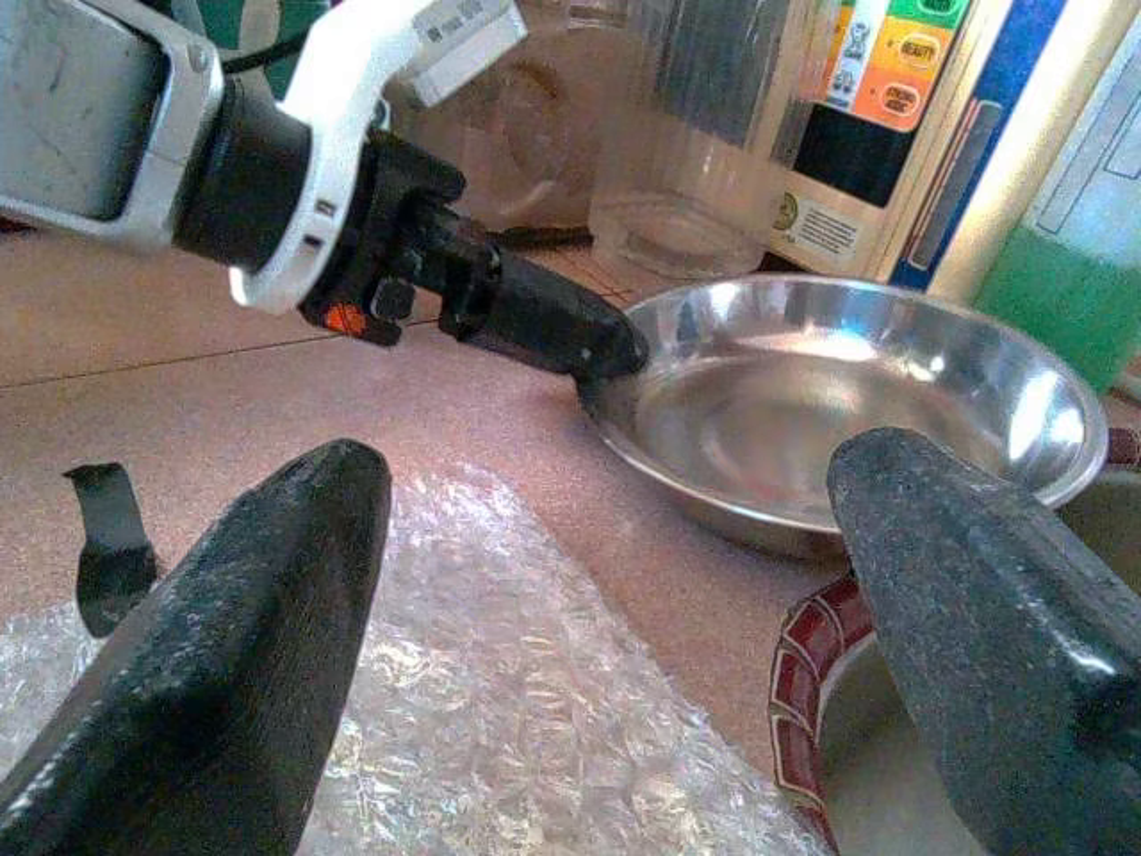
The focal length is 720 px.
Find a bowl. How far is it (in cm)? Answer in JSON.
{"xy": [840, 391], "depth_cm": 28.7}
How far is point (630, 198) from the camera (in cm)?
36.9
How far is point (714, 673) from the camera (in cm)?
18.3
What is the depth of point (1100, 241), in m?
0.25
